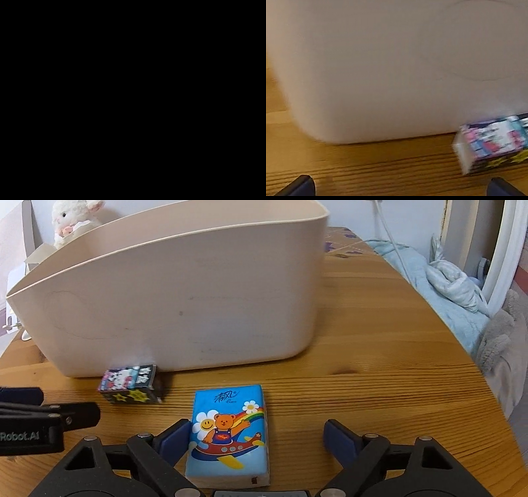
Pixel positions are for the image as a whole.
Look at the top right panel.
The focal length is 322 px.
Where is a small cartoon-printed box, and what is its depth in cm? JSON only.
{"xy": [503, 144], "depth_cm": 17.3}
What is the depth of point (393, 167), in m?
0.187
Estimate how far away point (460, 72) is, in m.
0.146
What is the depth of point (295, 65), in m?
0.135
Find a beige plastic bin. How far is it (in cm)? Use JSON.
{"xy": [445, 30], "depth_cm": 12.4}
